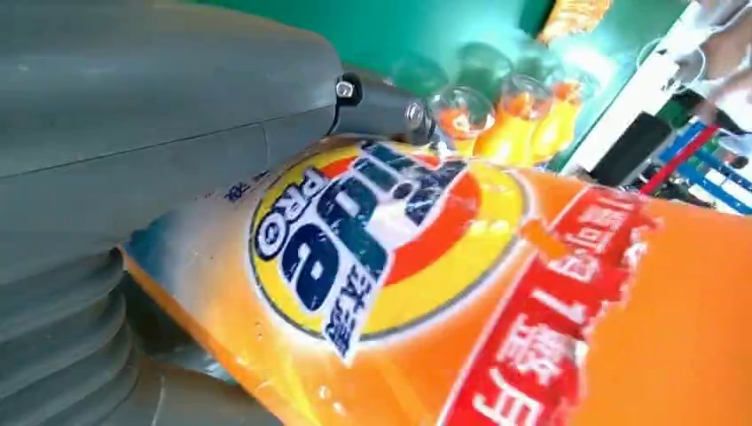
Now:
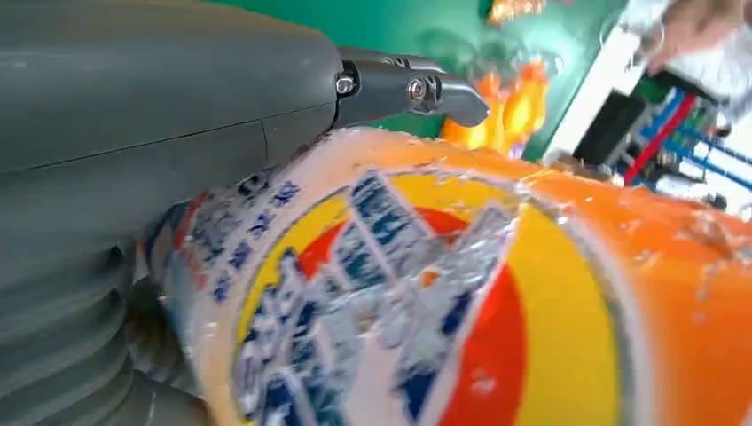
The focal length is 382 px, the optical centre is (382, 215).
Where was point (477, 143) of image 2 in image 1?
[502, 160]
